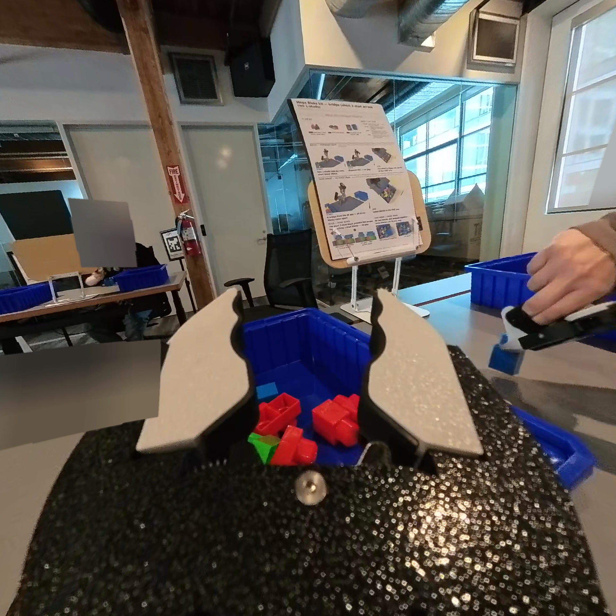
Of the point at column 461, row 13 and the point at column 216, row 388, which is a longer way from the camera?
The point at column 461, row 13.
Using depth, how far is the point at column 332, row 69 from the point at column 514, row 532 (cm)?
343cm.
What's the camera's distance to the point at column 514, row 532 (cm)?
5cm.
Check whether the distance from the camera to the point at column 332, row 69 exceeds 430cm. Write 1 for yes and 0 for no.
0
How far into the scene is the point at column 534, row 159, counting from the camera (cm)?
356cm.
